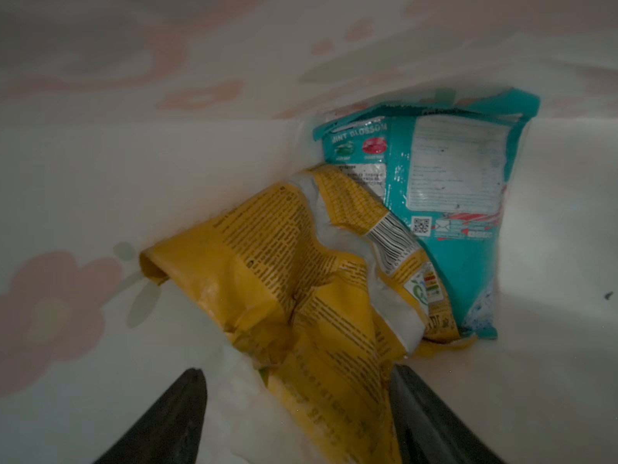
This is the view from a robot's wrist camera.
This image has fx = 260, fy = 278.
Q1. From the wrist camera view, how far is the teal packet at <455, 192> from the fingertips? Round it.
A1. 16 cm.

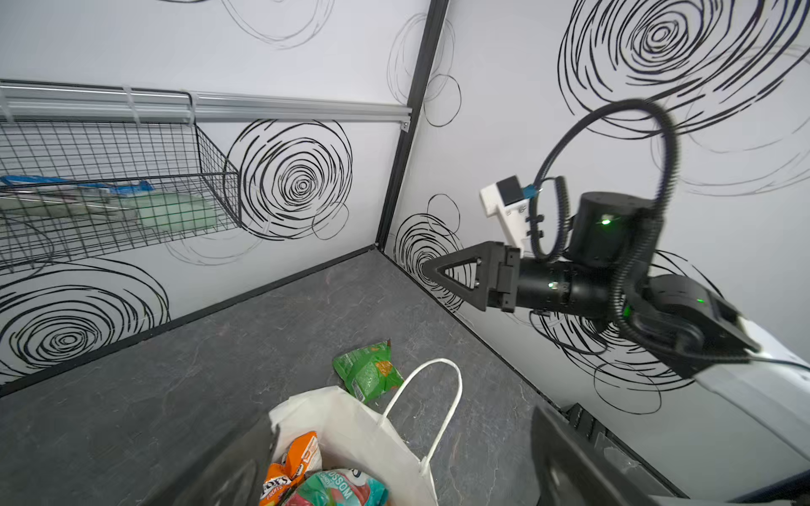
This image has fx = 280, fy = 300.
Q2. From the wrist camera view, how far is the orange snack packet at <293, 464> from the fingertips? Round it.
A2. 39 cm.

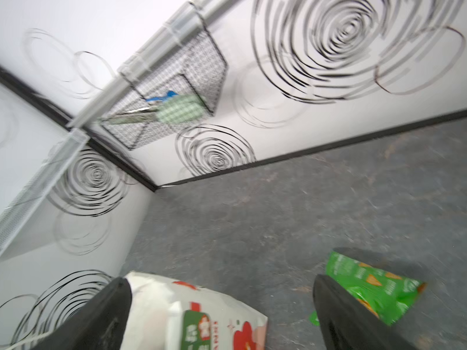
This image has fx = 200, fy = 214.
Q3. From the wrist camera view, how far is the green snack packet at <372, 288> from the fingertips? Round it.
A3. 30 cm.

